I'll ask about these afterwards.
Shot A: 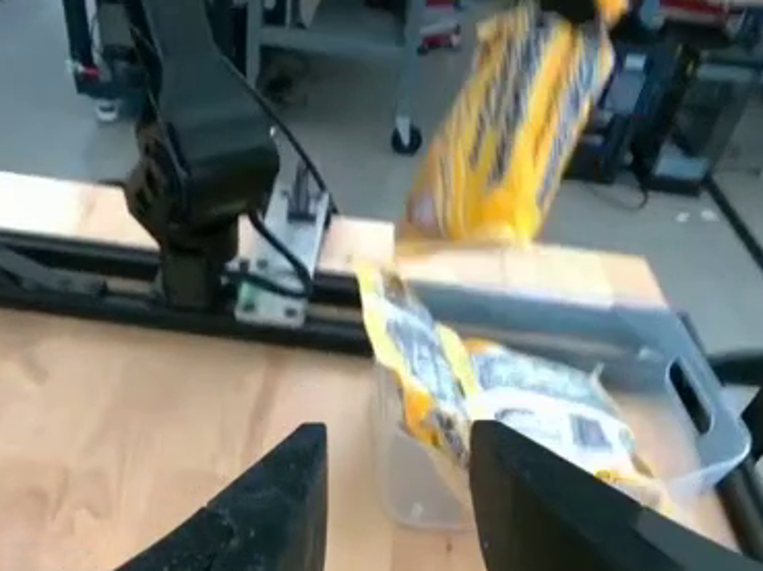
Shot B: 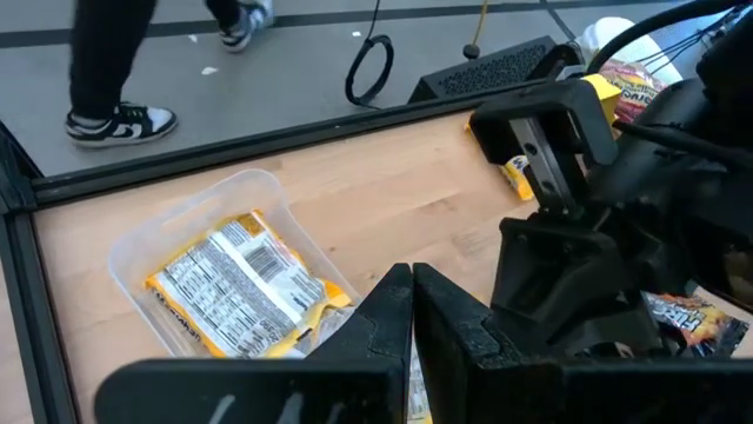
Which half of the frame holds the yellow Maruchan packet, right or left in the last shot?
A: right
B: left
B
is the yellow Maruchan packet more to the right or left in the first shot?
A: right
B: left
A
